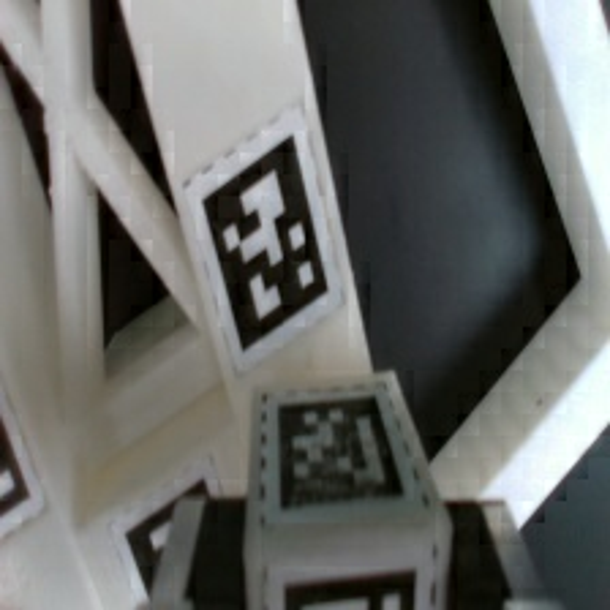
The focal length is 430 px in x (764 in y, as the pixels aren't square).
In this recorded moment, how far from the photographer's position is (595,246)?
0.174 metres

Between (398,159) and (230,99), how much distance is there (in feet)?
0.377

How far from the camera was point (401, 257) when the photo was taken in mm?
193

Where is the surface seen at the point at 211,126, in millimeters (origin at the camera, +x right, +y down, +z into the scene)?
(-19, -19, 85)

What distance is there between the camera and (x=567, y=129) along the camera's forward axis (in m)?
0.157

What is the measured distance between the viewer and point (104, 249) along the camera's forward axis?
0.606 feet

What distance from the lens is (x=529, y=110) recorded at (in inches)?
7.05

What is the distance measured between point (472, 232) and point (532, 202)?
2.7 cm

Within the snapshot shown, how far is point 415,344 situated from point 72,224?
148 mm

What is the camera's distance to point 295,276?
9.0 cm

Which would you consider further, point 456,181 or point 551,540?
point 551,540

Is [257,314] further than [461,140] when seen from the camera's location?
No

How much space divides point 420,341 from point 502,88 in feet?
0.231

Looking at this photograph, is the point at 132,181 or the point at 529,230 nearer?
the point at 132,181

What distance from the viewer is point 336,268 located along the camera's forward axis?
0.090 m

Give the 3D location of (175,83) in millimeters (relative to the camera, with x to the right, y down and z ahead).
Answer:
(-26, -23, 83)

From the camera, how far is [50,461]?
99 mm

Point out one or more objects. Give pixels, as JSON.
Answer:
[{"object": "post", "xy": [341, 469]}]
